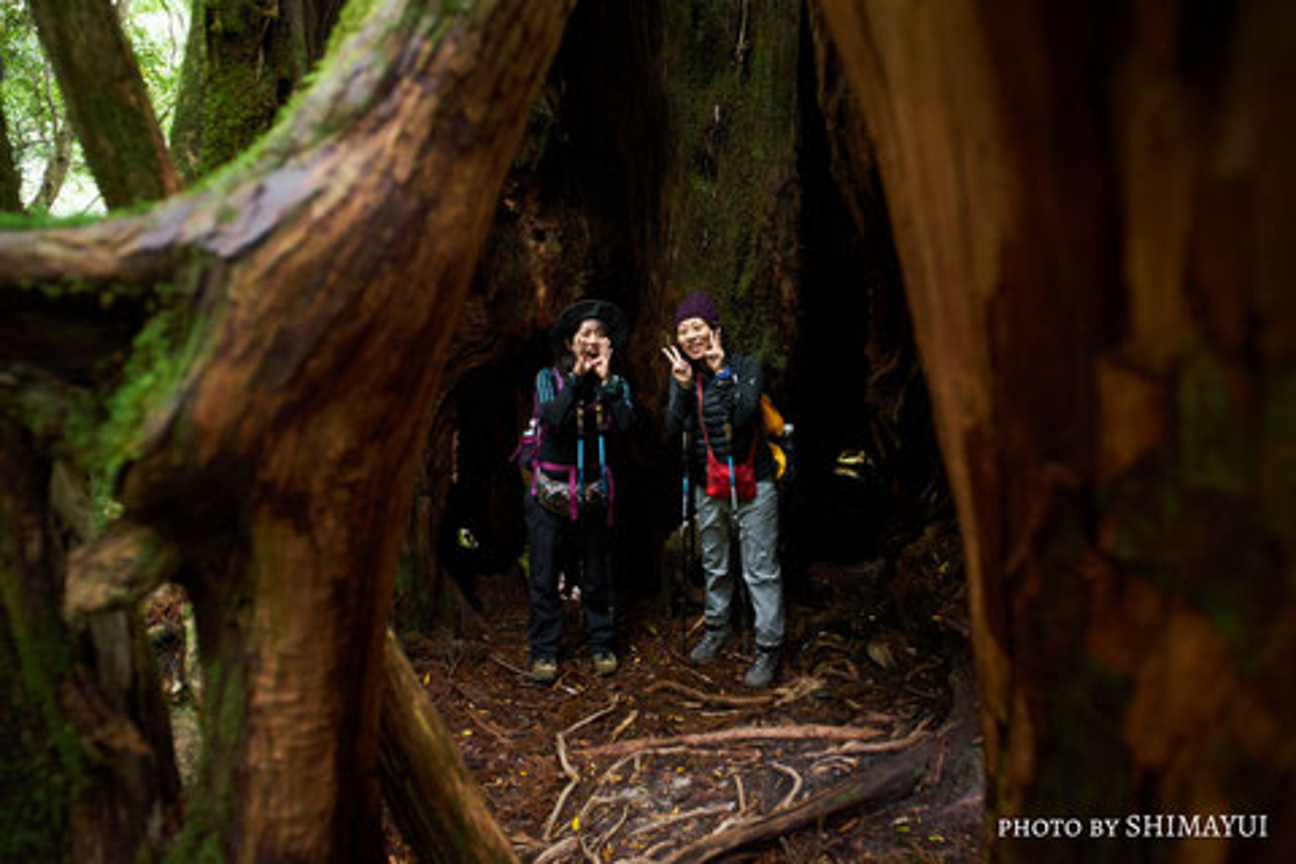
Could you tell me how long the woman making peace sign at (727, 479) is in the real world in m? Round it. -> 1.6
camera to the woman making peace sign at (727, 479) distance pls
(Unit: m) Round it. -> 3.6
